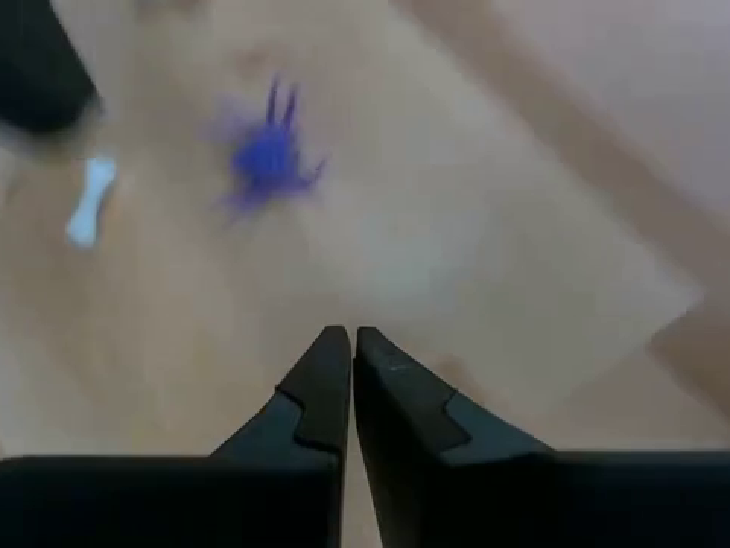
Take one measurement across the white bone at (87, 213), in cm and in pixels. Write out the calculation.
Real size ≈ 2.8 cm
Edge pixels: (78, 246), (103, 157)
Size in the image = √((103 − 78)² + (246 − 157)²) = 92 px
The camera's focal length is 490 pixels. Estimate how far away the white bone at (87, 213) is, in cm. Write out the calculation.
Distance = focal length × real size ÷ size in the image = 490 × 2.8 ÷ 92 = 14.9 cm
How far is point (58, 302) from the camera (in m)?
0.15
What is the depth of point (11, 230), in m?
0.16
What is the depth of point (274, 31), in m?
0.12
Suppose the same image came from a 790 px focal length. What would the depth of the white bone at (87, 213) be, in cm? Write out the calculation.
Distance = focal length × real size ÷ size in the image = 790 × 2.8 ÷ 92 = 24.0 cm
